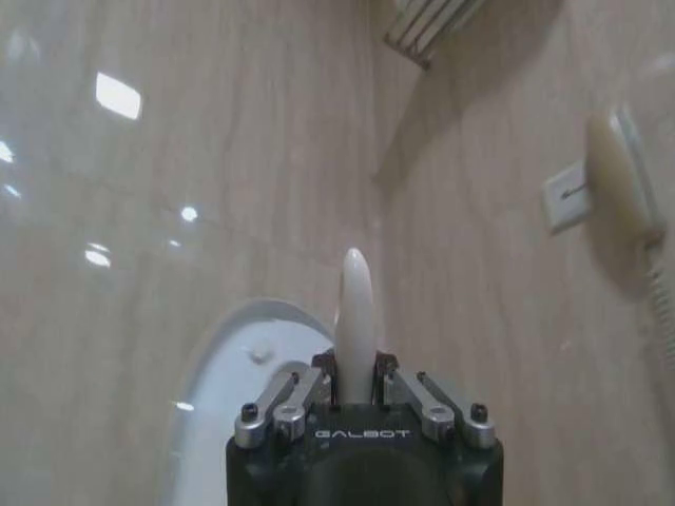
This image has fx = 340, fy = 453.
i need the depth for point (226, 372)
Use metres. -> about 0.47 metres
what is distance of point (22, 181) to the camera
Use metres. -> about 0.64 metres
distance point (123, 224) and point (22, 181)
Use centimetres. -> about 17 centimetres
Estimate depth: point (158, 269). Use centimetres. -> about 73 centimetres
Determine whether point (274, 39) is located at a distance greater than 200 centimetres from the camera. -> no
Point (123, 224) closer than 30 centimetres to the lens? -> no
